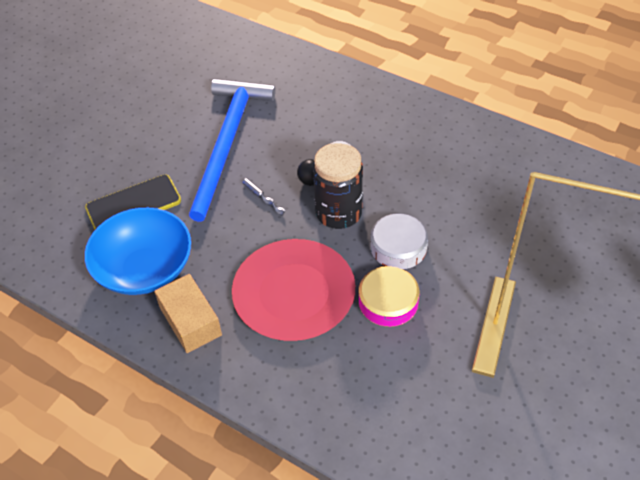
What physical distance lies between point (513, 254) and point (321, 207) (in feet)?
1.095

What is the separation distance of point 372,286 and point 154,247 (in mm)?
344

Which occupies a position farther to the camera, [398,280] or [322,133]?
[322,133]

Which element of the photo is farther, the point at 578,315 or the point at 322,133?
the point at 322,133

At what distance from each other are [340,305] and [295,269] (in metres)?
0.097

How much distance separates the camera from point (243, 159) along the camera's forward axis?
136.6 cm

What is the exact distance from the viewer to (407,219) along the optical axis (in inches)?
48.44

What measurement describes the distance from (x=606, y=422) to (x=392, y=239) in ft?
1.260

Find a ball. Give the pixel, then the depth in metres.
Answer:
(306, 172), 1.294 metres

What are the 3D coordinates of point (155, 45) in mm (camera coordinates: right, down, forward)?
(-313, -370, 1559)

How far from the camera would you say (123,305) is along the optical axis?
119.2 centimetres

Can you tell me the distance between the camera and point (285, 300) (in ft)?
3.884

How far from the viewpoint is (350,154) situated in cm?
119.5

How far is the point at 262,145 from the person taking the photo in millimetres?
1385

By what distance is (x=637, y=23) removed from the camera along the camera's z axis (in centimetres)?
280.9

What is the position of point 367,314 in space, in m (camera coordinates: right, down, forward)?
(0.067, 0.105, 1.152)

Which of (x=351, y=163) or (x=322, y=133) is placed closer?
(x=351, y=163)

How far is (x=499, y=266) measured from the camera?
121.5 centimetres
